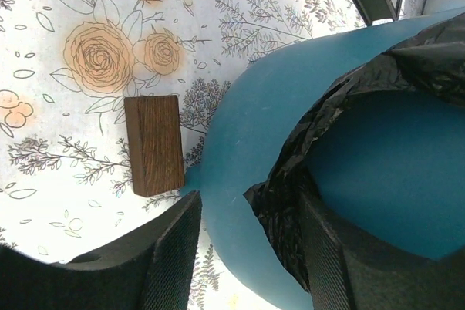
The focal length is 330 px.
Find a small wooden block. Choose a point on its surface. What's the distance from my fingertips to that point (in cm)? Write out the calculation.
Where the fingertips would meet: pixel (251, 194), depth ≈ 14.9 cm
Small wooden block: pixel (151, 110), depth ≈ 19.4 cm
Ahead = object depth − fingertip depth = 19.4 − 14.9 = 4.5 cm
Right of the fingertips ≈ -5.9 cm
Down from the fingertips ≈ -4.3 cm
Total distance = √(ahead² + right² + down²) = √(4.5² + (-5.9)² + (-4.3)²) = 8.6 cm
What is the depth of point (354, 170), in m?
0.136
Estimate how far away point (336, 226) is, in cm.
10.0
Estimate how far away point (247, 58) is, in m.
0.275
